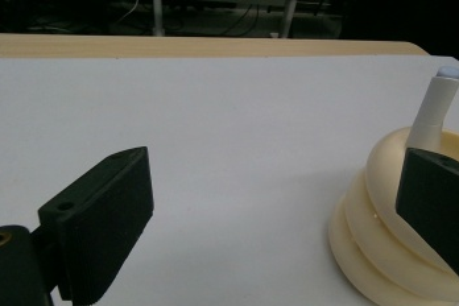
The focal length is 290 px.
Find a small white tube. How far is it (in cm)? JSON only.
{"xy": [424, 139], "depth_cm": 16.3}
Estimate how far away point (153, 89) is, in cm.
32.0
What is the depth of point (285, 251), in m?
0.218
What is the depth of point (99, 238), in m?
0.066
